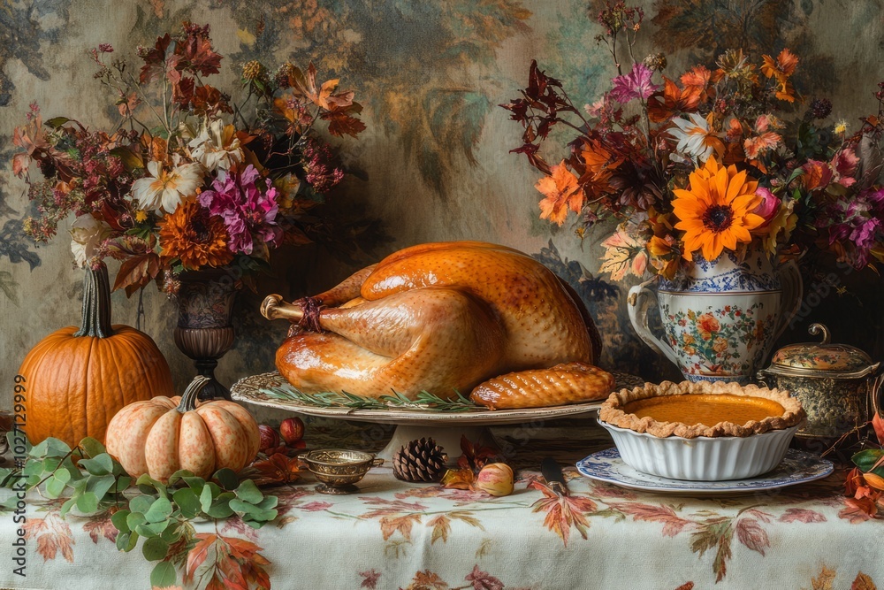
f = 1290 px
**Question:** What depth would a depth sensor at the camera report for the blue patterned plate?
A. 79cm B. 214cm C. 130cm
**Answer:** C

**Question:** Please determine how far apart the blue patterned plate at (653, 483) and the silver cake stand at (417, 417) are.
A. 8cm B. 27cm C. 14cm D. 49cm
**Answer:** B

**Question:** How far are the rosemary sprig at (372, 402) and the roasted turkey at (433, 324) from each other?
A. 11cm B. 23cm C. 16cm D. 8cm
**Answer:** A

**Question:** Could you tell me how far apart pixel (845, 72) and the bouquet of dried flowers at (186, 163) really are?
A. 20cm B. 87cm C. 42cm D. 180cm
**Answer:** B

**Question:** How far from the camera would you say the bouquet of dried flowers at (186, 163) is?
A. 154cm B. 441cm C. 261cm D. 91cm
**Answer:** A

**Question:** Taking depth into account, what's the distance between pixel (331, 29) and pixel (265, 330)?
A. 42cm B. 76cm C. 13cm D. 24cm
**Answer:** A

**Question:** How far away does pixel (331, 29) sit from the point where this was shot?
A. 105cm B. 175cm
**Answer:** B

